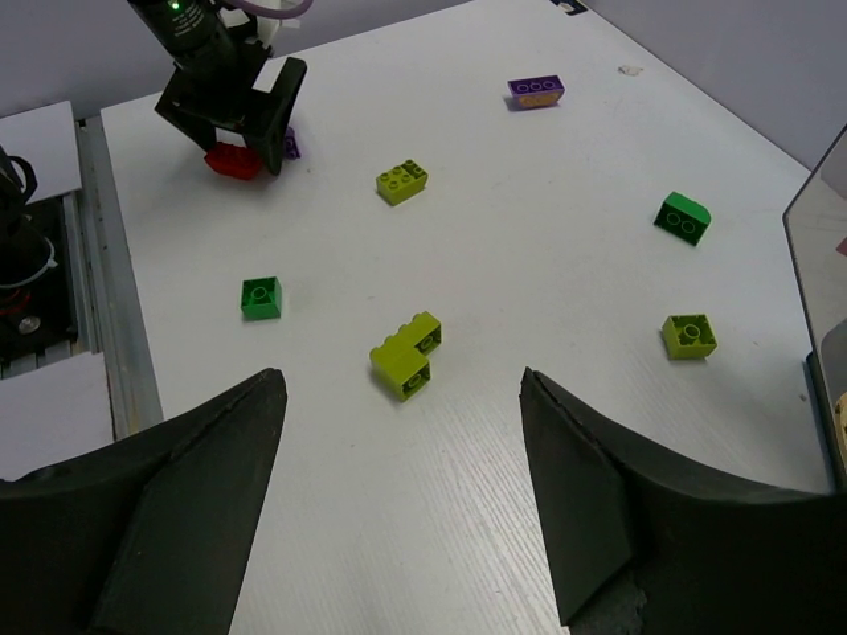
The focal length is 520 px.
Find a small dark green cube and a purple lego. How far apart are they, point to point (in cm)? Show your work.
Small dark green cube: pixel (262, 291), depth ≈ 47.8 cm
Purple lego: pixel (536, 91), depth ≈ 61.9 cm
Gap across the image ≈ 37.8 cm
Depth gap = 61.9 - 47.8 = 14.1 cm
Distance = sqrt(gap across the image^2 + depth gap^2) = sqrt(37.8^2 + 14.1^2) = 40.3 cm
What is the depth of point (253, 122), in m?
0.510
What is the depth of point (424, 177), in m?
0.555
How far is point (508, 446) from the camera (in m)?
0.406
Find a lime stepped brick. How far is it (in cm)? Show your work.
Position in the image: (399, 184)
Edge pixels: (379, 195), (423, 170)
Span in pixels = sqrt((423 - 379)^2 + (195 - 170)^2) = 51 px
Real span ≈ 5.3 cm
Distance from the camera = focal length * real span / span in pixels = 520 * 5.3 / 51 = 54.0 cm
